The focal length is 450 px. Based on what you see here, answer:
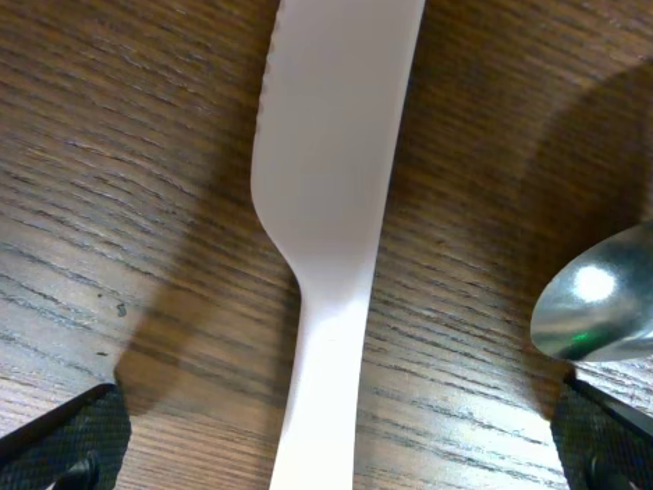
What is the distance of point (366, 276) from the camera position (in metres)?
0.083

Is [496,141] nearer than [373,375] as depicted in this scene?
Yes

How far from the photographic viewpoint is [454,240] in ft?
0.267

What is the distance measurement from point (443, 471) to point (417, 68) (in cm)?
8.9

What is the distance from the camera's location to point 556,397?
0.310 ft

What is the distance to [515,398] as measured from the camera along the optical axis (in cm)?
9.5

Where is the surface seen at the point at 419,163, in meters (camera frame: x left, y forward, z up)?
(-0.016, 0.076, 0.014)

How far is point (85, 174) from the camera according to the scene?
0.081 meters

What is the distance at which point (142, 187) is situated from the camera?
0.081m

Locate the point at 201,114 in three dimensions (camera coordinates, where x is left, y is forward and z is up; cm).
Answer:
(2.1, 7.5, 2.1)

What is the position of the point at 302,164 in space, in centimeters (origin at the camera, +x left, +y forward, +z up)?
(0.4, 7.7, 1.4)

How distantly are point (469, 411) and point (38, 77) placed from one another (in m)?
0.103

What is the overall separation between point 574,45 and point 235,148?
0.056 metres

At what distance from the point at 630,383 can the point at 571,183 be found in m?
0.048

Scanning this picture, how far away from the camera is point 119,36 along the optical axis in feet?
0.234

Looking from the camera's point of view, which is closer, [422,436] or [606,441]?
[606,441]

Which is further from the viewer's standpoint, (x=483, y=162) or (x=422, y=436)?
(x=422, y=436)

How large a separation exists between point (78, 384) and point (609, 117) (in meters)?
0.116

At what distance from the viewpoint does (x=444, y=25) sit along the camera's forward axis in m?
0.068

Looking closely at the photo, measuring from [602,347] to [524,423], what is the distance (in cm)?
2.9

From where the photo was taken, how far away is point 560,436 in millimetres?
92
